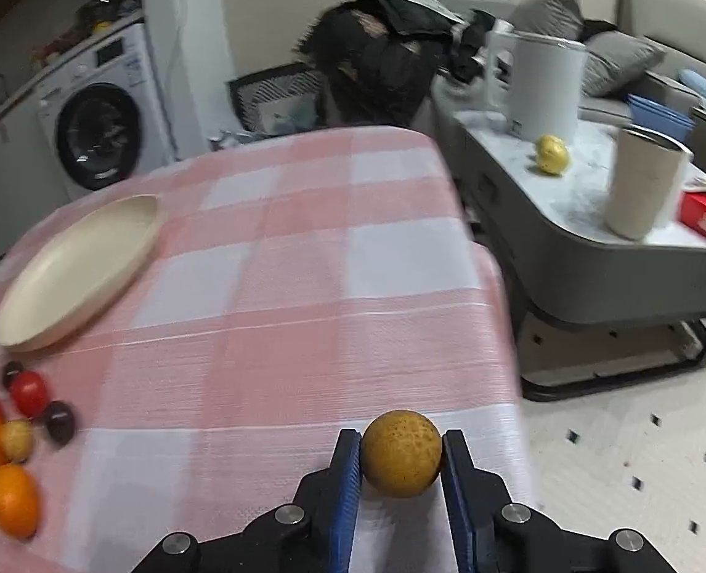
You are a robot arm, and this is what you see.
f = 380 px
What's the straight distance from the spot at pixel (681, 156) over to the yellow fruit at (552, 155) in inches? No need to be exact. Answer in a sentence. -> The distance separating the spot at pixel (681, 156) and the yellow fruit at (552, 155) is roughly 8 inches.
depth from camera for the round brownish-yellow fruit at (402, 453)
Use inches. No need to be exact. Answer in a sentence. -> From where the picture was taken, the round brownish-yellow fruit at (402, 453) is about 4 inches away.
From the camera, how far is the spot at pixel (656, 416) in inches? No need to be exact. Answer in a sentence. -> The spot at pixel (656, 416) appears at a camera distance of 19 inches.
